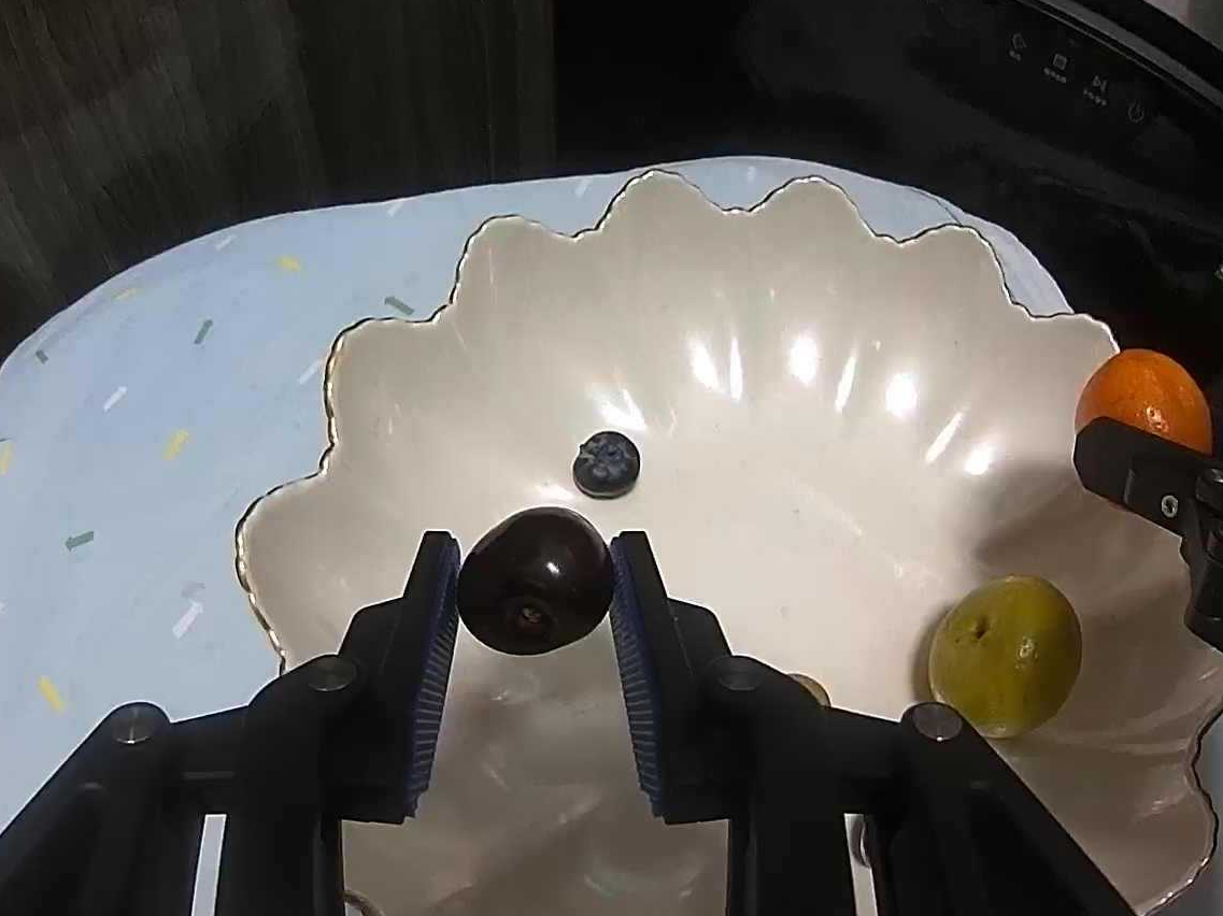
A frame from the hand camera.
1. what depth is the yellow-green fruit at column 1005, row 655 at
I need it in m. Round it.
0.13
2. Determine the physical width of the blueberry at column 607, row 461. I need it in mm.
22
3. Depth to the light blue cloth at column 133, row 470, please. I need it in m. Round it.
0.23
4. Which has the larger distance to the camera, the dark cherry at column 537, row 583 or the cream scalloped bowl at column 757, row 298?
cream scalloped bowl
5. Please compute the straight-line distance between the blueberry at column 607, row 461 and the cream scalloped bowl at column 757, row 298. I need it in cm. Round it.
8
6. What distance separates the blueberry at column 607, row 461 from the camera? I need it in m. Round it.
0.21
